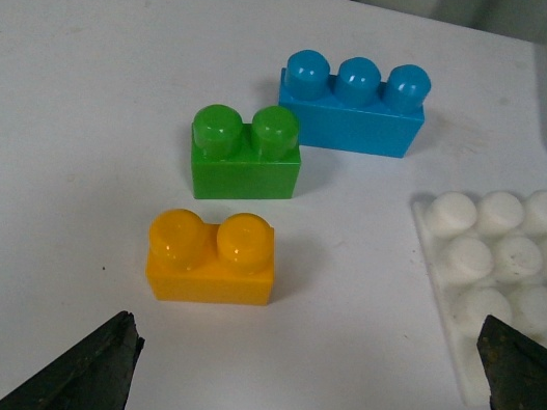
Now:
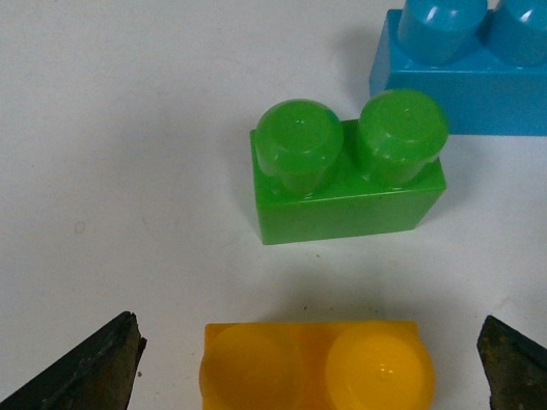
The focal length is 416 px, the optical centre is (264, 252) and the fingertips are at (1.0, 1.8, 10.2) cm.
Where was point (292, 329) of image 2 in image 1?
[202, 221]
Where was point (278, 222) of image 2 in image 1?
[204, 178]
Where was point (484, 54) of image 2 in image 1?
[332, 98]
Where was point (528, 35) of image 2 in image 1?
[353, 91]
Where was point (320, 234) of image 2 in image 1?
[230, 193]
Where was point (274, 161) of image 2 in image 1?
[203, 133]
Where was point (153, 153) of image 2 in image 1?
[127, 137]
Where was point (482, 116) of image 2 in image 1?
[336, 136]
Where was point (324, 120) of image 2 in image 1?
[232, 116]
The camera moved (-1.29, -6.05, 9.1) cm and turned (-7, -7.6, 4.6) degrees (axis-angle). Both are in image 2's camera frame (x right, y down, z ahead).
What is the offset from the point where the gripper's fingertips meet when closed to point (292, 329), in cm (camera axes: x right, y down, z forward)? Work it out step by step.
Match in image 1: (202, 221)
Lens distortion: small
With the camera's turn undone = (202, 221) rotated by (7, 7.6, -4.6) degrees = (253, 173)
Parallax in y = 173 - 329 = -156 px
Pixels from centre = 173 - 252 = -79 px
Depth = (focal length · move down - pixels from centre · move ahead) / parallax = (416 · (-6.05) - (-79) · 9.1) / (-156) = (-2516.8 - (-718.9)) / (-156) = -1797.9 / (-156) = 11.5 cm
Right of the camera = (x - centre x) · depth / focal length = (292 - 264) · 11.5 / 416 = 0.8 cm
Down from the camera = (y - centre y) · depth / focal length = (329 - 252) · 11.5 / 416 = 2.1 cm
Offset = (right, down, depth) - fingertips = (0.8, 2.1, 11.5) - (1.0, 1.8, 10.2) = (-0.2, 0.3, 1.3) cm
Between the fingers? maybe
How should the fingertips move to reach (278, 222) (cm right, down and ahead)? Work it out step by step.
Match in image 1: (204, 178)
Lens distortion: small
With the camera's turn undone = (204, 178) rotated by (7, 7.6, -4.6) degrees = (251, 128)
Parallax in y = 128 - 222 = -94 px
Pixels from centre = 128 - 252 = -124 px
Depth = (focal length · move down - pixels from centre · move ahead) / parallax = (416 · (-6.05) - (-124) · 9.1) / (-94) = (-2516.8 - (-1128.4)) / (-94) = -1388.4 / (-94) = 14.8 cm
Right of the camera = (x - centre x) · depth / focal length = (278 - 264) · 14.8 / 416 = 0.5 cm
Down from the camera = (y - centre y) · depth / focal length = (222 - 252) · 14.8 / 416 = -1.1 cm
Offset = (right, down, depth) - fingertips = (0.5, -1.1, 14.8) - (1.0, 1.8, 10.2) = (-0.5, -2.9, 4.6) cm
Between the fingers? no
